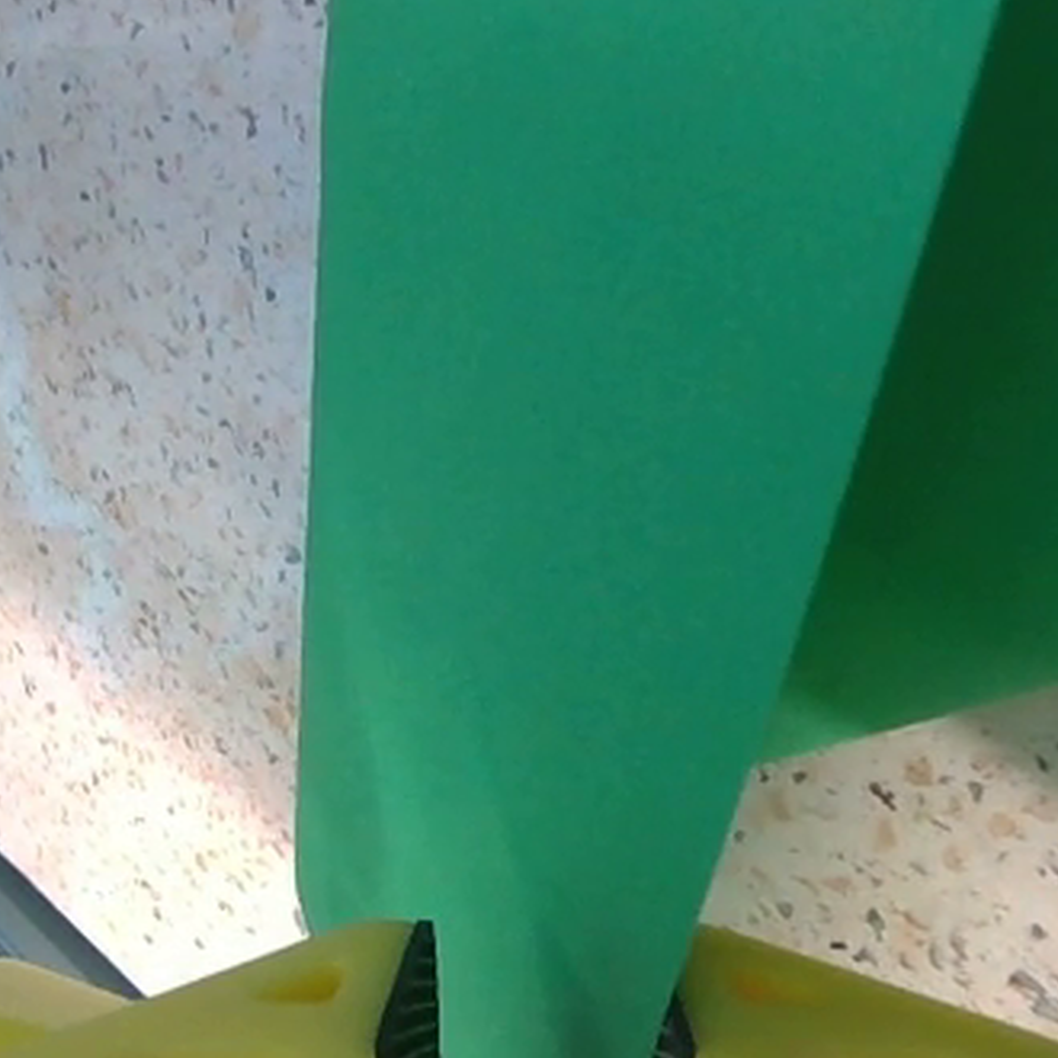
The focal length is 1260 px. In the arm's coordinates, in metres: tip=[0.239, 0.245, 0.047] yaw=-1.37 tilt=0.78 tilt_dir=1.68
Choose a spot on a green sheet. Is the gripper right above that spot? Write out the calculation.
Green sheet: at (674, 81)
Spot straight below the gripper: (571, 948)
Gap right in the image ≈ 0.006 m
Gap up in the image ≈ 0.063 m
Image right, in the arm's axes = (cos(yaw), sin(yaw)) = (cos(-1.37), sin(-1.37)) = (0.199, -0.980)
Image up, in the arm's axes = (-sin(yaw), cos(yaw)) = (0.980, 0.199)
Move = gap right × image right + gap up × image up = 0.006 × (0.199, -0.980) + 0.063 × (0.980, 0.199) = (0.063, 0.007) m
Target = tip + move = (0.239, 0.245) + (0.063, 0.007) = (0.302, 0.252) m
Length of the move = √(0.063² + 0.007²) = 0.063 m
Lined up (within 0.02 m)? 0.063 ≥ 0.02, so no
